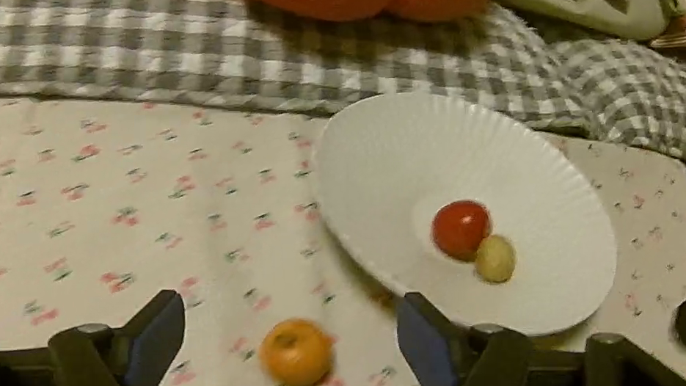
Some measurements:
Operator: Suppose the small yellow-green round fruit @ (496, 252) is pushed on its right side, camera view. Does it slide toward the orange fruit @ (296, 351)?
Robot: yes
Operator: If this photo were flipped top-to-bottom, on which side would the small yellow-green round fruit @ (496, 252) appear, left or right?
Robot: right
